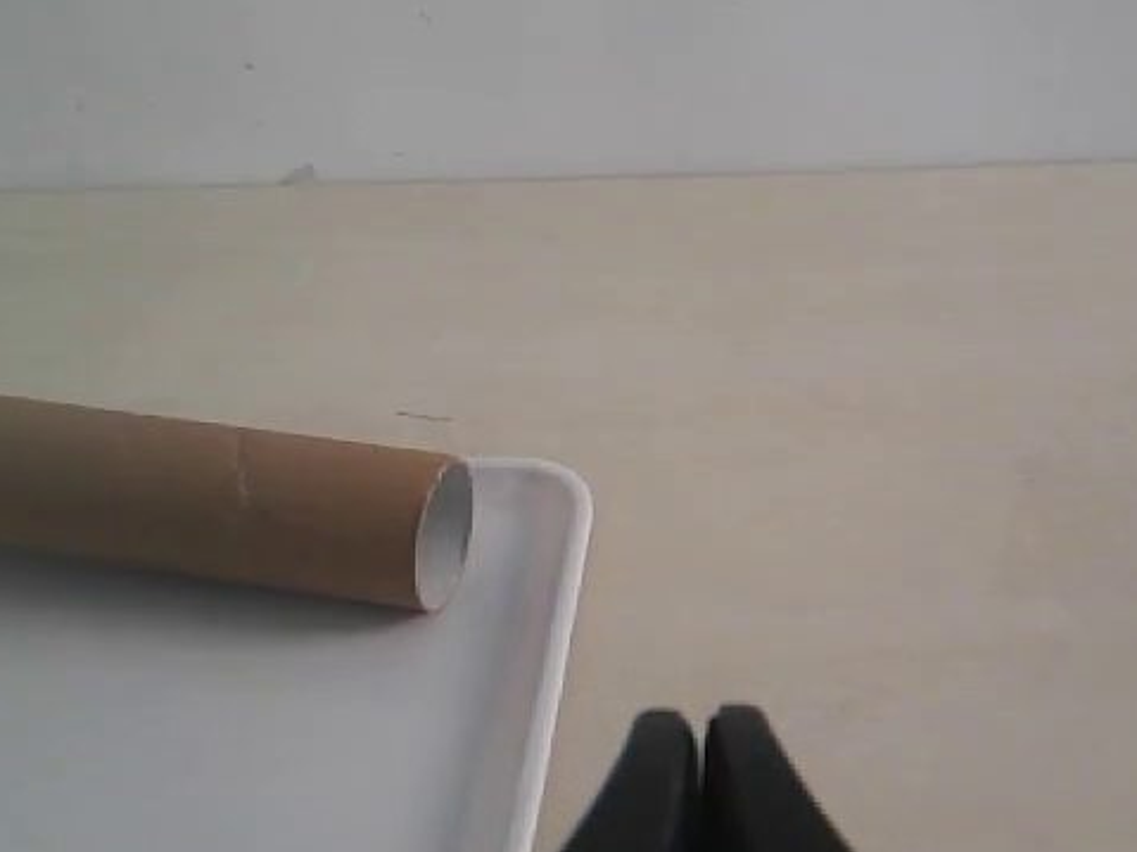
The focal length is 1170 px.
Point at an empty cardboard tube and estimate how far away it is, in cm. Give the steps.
Pixel: (193, 497)
Edges: (197, 578), (217, 425)
Span in pixels = sqrt((217 - 197)^2 + (578 - 425)^2) = 154 px
Physical span ≈ 4.9 cm
Distance = focal length * physical span / span in pixels = 1170 * 4.9 / 154 = 37.2 cm
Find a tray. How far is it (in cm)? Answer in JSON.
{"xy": [264, 791], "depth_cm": 32.2}
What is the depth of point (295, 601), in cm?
38.2
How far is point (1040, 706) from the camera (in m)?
0.34
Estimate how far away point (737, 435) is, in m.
0.46
